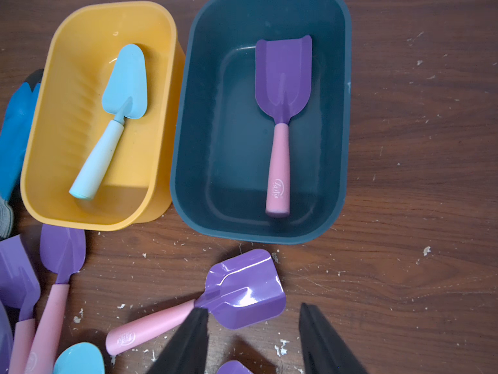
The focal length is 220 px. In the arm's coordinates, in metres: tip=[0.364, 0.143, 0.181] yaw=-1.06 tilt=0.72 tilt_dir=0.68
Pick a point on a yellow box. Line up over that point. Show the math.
Yellow box: at (71, 119)
Where the gripper would land: (264, 280)
Offset right in the picture ≈ -0.248 m
Offset up in the picture ≈ 0.185 m
Picture right, in the arm's axes = (cos(yaw), sin(yaw)) = (cos(-1.06), sin(-1.06)) = (0.489, -0.872)
Picture up, in the arm's axes = (-sin(yaw), cos(yaw)) = (0.872, 0.489)
Move = offset right * picture right + offset up * picture up = -0.248 * (0.489, -0.872) + 0.185 * (0.872, 0.489) = (0.040, 0.307) m
Goal = tip + move = (0.364, 0.143) + (0.040, 0.307) = (0.404, 0.450) m
Distance to move = sqrt(0.040^2 + 0.307^2) = 0.310 m
Already lined up (within 0.02 m)? 0.310 >= 0.02, so no
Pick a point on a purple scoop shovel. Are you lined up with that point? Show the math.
Purple scoop shovel: at (13, 281)
Where the gripper would land: (264, 280)
Offset right in the picture ≈ -0.333 m
Offset up in the picture ≈ -0.008 m
Picture right, in the arm's axes = (cos(yaw), sin(yaw)) = (cos(-1.06), sin(-1.06)) = (0.489, -0.872)
Picture up, in the arm's axes = (-sin(yaw), cos(yaw)) = (0.872, 0.489)
Move = offset right * picture right + offset up * picture up = -0.333 * (0.489, -0.872) + (-0.008) * (0.872, 0.489) = (-0.170, 0.286) m
Goal = tip + move = (0.364, 0.143) + (-0.170, 0.286) = (0.194, 0.429) m
Distance to move = sqrt((-0.170)^2 + 0.286^2) = 0.333 m
Lined up (within 0.02 m)? 0.333 >= 0.02, so no
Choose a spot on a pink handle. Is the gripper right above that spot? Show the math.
Pink handle: at (41, 359)
Where the gripper would land: (264, 280)
Offset right in the picture ≈ -0.256 m
Offset up in the picture ≈ -0.085 m
Picture right, in the arm's axes = (cos(yaw), sin(yaw)) = (cos(-1.06), sin(-1.06)) = (0.489, -0.872)
Picture up, in the arm's axes = (-sin(yaw), cos(yaw)) = (0.872, 0.489)
Move = offset right * picture right + offset up * picture up = -0.256 * (0.489, -0.872) + (-0.085) * (0.872, 0.489) = (-0.199, 0.182) m
Goal = tip + move = (0.364, 0.143) + (-0.199, 0.182) = (0.165, 0.325) m
Distance to move = sqrt((-0.199)^2 + 0.182^2) = 0.270 m
Lined up (within 0.02 m)? 0.270 >= 0.02, so no
